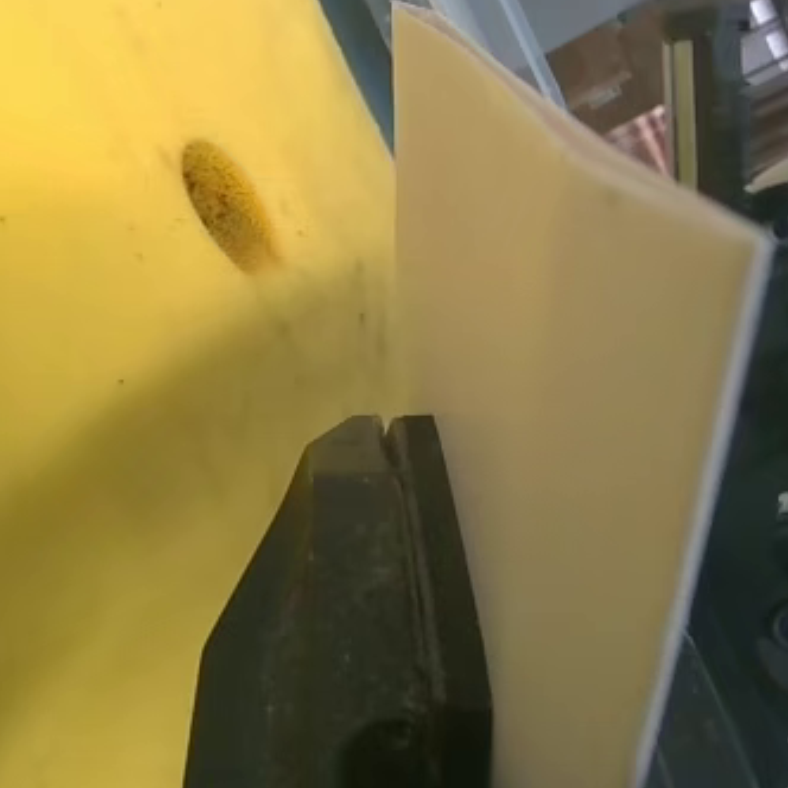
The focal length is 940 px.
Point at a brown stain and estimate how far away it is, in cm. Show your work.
Position in the image: (224, 198)
Opposite edges: (189, 143), (268, 269)
Size in pixels = sqrt((268 - 189)**2 + (269 - 143)**2) = 149 px
Actual size ~ 4.0 cm
Depth = focal length * actual size / size in pixels = 940 * 4.0 / 149 = 25.2 cm
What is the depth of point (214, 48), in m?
0.28
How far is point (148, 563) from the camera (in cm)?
18.0
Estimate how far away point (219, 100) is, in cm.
27.0
